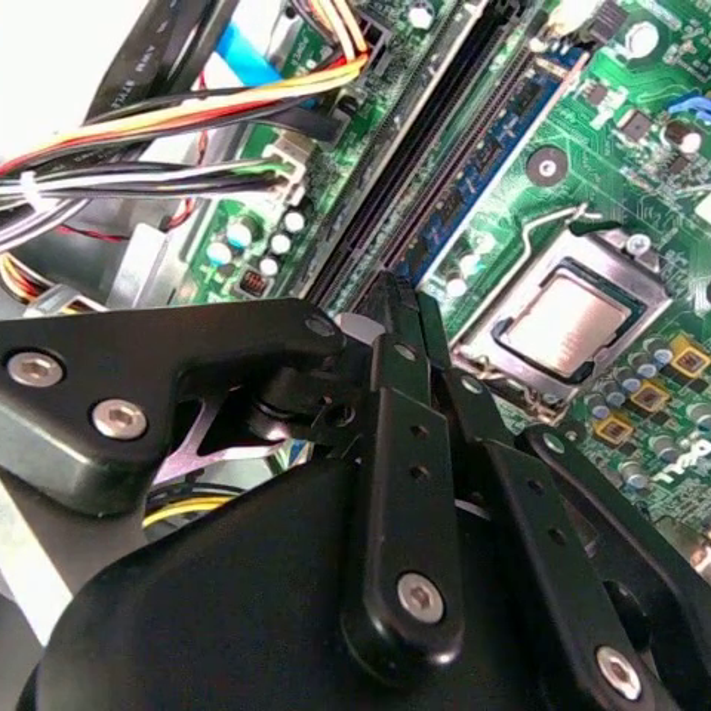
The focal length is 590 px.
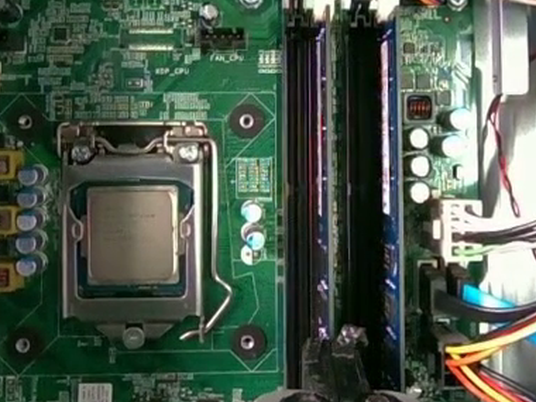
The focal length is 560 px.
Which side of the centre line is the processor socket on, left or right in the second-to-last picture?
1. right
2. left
1. right
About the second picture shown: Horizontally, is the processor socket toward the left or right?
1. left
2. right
1. left
